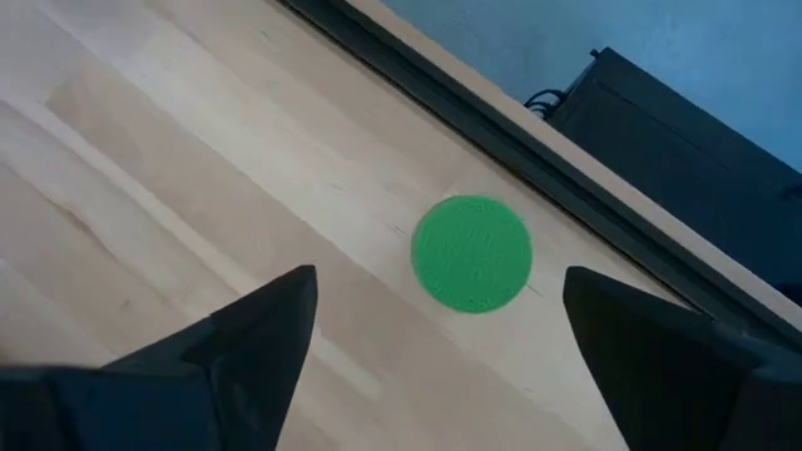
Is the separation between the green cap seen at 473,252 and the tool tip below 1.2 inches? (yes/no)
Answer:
No
